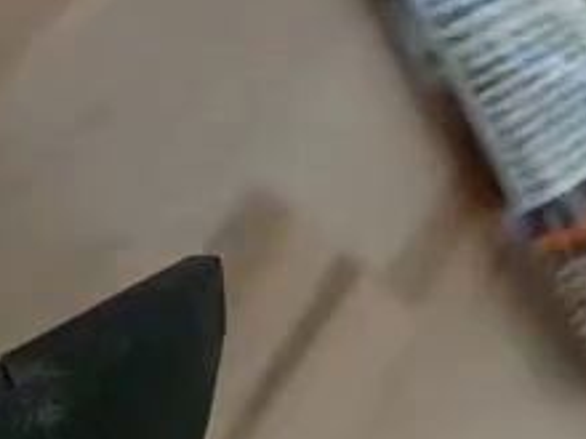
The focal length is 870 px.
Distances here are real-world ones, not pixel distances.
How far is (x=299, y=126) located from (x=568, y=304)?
0.217 feet

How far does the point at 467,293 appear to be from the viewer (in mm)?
179

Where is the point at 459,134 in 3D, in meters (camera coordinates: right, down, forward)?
(0.035, -0.018, 0.177)

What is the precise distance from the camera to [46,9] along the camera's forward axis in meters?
0.149

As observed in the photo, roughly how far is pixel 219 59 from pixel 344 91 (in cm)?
2.6

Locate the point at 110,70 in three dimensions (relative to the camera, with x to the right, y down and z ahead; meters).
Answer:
(-0.032, -0.026, 0.153)

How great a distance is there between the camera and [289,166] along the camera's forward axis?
0.541 feet

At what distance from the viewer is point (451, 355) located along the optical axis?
177 millimetres

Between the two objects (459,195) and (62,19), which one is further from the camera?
(459,195)

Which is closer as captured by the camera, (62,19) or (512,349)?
(62,19)

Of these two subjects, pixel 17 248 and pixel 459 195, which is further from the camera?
pixel 459 195

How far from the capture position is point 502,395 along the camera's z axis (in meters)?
0.182

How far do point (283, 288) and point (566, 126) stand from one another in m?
0.067

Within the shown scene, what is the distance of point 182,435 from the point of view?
0.097m

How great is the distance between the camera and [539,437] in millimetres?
185

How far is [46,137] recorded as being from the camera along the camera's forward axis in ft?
0.491

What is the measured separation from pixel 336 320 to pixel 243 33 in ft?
0.189

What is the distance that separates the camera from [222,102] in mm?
160

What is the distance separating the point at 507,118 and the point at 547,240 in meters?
0.026

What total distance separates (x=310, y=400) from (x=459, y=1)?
0.085m

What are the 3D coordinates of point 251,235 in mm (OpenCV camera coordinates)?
(-7, 3, 163)
